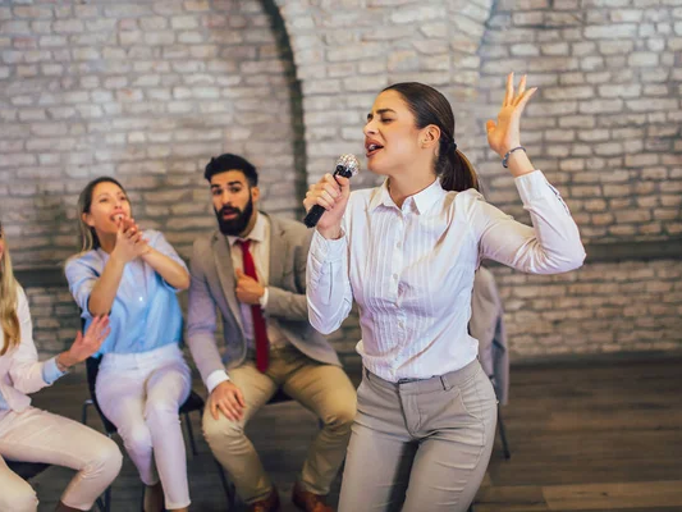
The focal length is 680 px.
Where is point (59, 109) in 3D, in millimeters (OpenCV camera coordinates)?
(-1786, -930, 4330)

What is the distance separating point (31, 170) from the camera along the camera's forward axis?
4408 mm

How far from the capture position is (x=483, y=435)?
72.5 inches

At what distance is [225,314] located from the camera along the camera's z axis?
3.11 m

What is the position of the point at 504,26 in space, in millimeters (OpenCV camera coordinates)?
(1023, -1434, 4215)

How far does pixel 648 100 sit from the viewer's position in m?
4.25

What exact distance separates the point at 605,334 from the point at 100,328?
3307 millimetres

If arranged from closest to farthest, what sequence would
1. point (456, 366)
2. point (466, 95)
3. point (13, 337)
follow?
point (456, 366)
point (13, 337)
point (466, 95)

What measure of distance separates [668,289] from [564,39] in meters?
1.78

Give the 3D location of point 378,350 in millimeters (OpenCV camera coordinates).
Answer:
(107, 270, 1946)

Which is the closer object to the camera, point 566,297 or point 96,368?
point 96,368

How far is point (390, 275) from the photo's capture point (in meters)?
1.87

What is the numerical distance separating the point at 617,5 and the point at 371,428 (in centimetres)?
342

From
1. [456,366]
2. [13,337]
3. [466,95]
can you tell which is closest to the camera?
[456,366]

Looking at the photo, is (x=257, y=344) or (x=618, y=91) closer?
(x=257, y=344)

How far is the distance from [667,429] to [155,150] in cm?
341

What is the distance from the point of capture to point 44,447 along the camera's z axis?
2538 mm

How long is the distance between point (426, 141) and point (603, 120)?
2.82 m

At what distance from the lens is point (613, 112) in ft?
14.0

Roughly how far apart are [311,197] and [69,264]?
1.80 m

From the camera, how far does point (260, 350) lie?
121 inches

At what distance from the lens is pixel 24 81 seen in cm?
431

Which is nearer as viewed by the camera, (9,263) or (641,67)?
(9,263)
